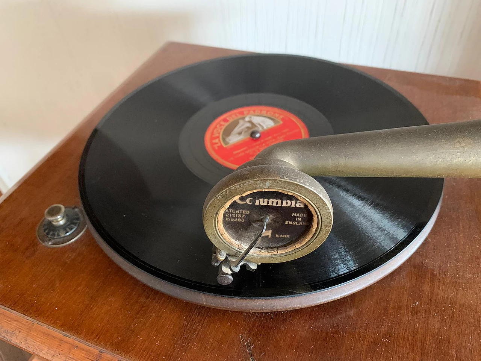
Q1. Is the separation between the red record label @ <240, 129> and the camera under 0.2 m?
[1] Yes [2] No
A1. [2]

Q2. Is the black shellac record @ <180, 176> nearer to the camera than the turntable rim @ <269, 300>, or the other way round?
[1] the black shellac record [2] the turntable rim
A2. [2]

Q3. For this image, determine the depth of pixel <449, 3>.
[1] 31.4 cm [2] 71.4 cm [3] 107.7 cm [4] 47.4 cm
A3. [4]

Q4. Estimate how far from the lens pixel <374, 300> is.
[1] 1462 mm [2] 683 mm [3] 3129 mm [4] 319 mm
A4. [4]

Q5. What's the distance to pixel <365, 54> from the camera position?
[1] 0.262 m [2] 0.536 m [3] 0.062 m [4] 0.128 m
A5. [2]

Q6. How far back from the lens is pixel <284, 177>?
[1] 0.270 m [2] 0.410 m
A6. [1]

